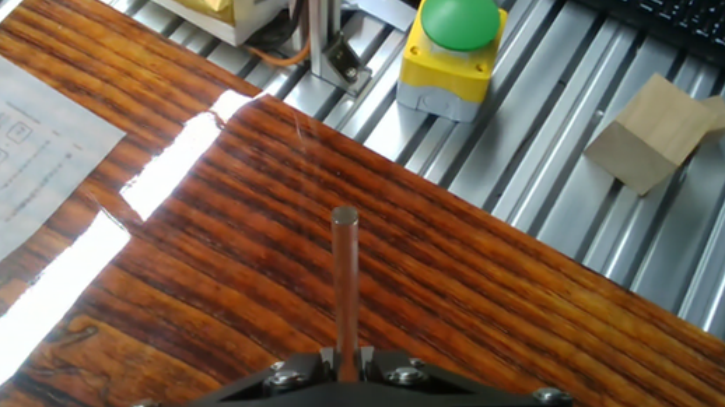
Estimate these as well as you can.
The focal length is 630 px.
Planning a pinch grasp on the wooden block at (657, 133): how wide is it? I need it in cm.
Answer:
5.9 centimetres.
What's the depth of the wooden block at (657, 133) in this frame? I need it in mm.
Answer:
478 millimetres.
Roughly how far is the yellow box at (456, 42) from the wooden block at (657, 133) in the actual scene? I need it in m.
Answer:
0.166 metres.
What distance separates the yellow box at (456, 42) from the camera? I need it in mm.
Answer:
471 millimetres.
